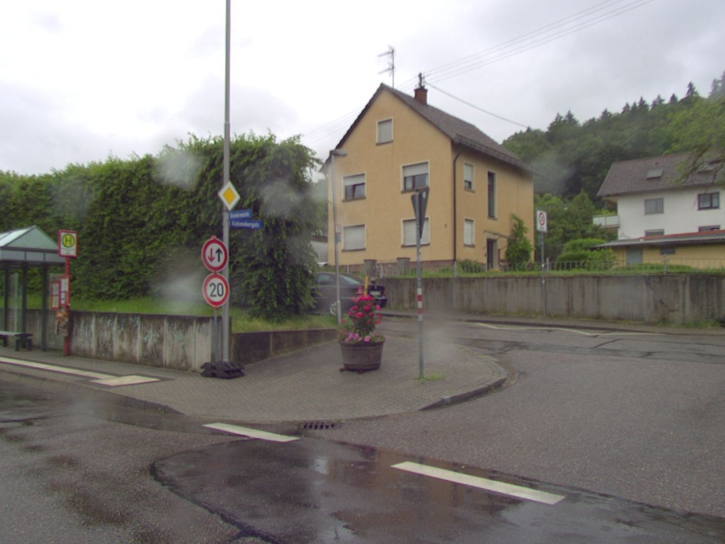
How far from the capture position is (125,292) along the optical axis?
17492mm

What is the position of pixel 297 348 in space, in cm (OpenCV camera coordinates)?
(-139, 157, 1275)

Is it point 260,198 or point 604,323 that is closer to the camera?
point 260,198

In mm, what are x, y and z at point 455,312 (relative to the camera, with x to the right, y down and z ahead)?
(3077, 1300, 20393)

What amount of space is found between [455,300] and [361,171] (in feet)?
47.7

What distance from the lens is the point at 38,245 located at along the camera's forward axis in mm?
14812

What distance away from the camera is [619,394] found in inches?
321

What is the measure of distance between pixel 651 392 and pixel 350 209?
2594 cm

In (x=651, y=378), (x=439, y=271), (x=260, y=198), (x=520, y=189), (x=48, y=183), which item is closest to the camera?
(x=651, y=378)

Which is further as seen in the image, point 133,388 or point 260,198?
point 260,198

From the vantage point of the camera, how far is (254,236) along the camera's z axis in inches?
525

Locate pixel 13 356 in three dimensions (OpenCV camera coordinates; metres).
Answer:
(-9.03, 2.11, 15.25)

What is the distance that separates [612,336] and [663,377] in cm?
541

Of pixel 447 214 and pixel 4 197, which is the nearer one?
pixel 4 197

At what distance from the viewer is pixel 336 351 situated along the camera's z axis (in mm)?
12382

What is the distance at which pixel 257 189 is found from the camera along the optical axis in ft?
42.6

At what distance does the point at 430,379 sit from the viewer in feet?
30.7

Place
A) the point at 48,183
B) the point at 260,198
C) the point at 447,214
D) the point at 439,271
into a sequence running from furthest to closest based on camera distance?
the point at 447,214, the point at 439,271, the point at 48,183, the point at 260,198

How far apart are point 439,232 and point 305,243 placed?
55.8 ft

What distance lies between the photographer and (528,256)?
3397cm

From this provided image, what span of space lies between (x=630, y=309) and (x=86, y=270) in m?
16.2

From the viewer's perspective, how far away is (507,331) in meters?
15.9

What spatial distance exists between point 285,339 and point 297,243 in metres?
2.14
